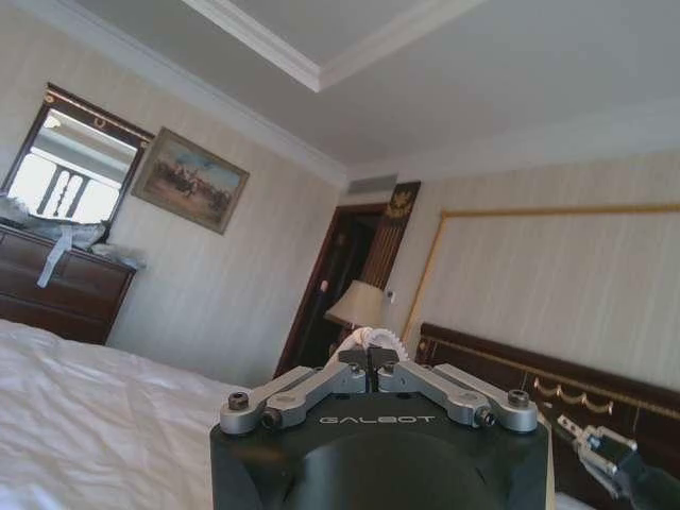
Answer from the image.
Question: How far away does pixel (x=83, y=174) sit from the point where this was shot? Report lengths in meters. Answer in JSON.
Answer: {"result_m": 3.102}

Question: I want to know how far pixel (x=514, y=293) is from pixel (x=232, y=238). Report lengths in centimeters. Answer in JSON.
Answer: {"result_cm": 247.3}

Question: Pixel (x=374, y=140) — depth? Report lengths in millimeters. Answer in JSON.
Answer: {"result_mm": 3502}

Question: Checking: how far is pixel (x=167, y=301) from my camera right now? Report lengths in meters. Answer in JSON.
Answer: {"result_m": 3.521}

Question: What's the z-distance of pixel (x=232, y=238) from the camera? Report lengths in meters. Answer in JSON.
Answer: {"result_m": 3.783}

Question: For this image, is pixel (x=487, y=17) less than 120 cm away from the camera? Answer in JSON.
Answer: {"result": false}

